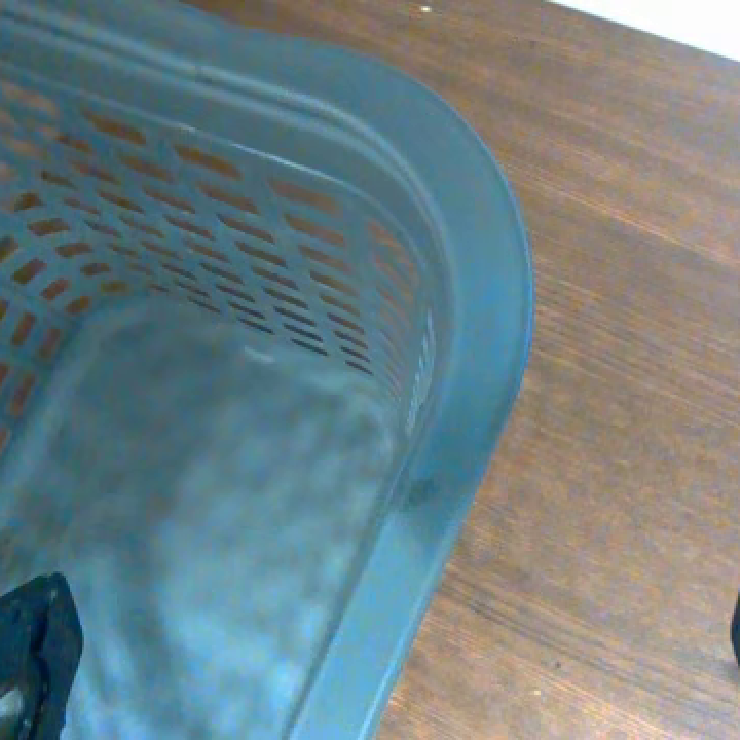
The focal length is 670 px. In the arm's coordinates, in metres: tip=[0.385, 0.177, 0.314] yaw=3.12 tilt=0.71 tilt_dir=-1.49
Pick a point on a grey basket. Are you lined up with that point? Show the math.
Grey basket: pixel (260, 151)
Where the gripper would land if lowered straight down: (422, 590)
Error right in the image ≈ -0.046 m
Error up in the image ≈ 0.112 m
Image right, in the arm's axes = (cos(yaw), sin(yaw)) = (cos(3.12), sin(3.12)) = (-1.000, 0.022)
Image up, in the arm's axes = (-sin(yaw), cos(yaw)) = (-0.022, -1.000)
Move = error right × image right + error up × image up = -0.046 × (-1.000, 0.022) + 0.112 × (-0.022, -1.000) = (0.044, -0.113) m
Target = tip + move = (0.385, 0.177) + (0.044, -0.113) = (0.429, 0.064) m
Distance to move = √(0.044² + (-0.113)²) = 0.121 m
Lined up (within 0.02 m)? 0.121 ≥ 0.02, so no
